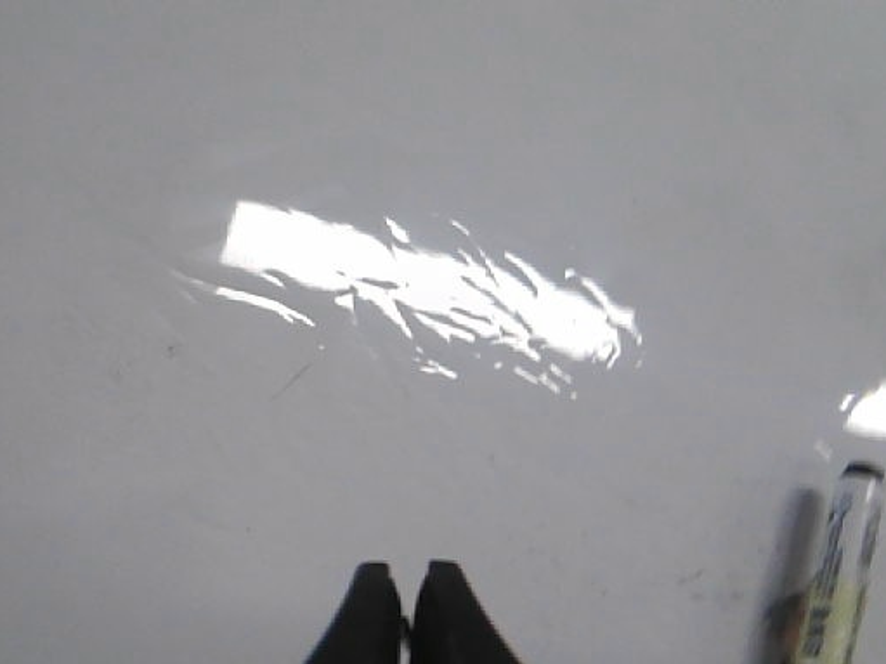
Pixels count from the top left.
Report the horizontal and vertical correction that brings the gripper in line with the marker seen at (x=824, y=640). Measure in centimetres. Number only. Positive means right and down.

(+14.4, +11.5)

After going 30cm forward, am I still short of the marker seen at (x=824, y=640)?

No

